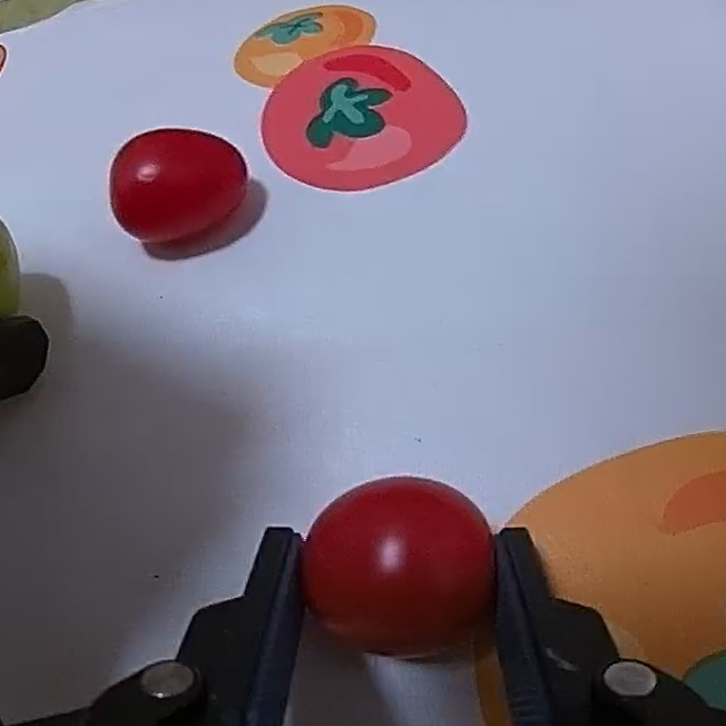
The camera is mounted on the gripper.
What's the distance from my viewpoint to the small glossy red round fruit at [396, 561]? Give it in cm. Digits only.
10.5
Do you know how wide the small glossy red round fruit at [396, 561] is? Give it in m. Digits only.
0.032
